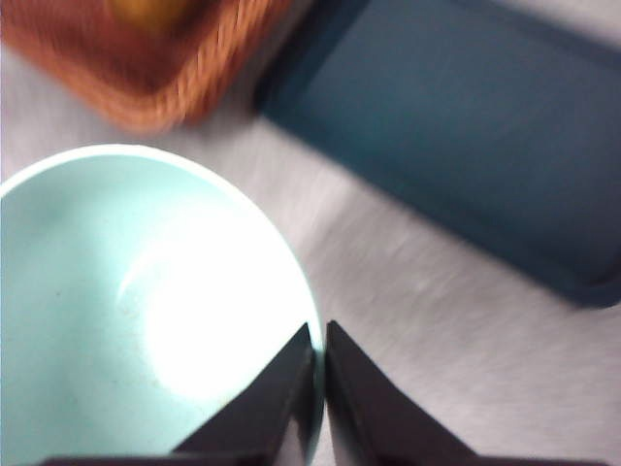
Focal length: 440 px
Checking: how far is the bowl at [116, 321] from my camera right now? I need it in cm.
16.3 centimeters or so.
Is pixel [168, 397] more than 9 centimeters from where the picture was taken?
Yes.
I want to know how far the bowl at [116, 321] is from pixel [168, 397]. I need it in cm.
That's roughly 3.4 centimeters.
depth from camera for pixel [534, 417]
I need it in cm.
Roughly 24.2 centimeters from the viewpoint.
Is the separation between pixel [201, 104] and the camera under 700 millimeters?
Yes.
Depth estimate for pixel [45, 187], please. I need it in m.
Looks like 0.127 meters.
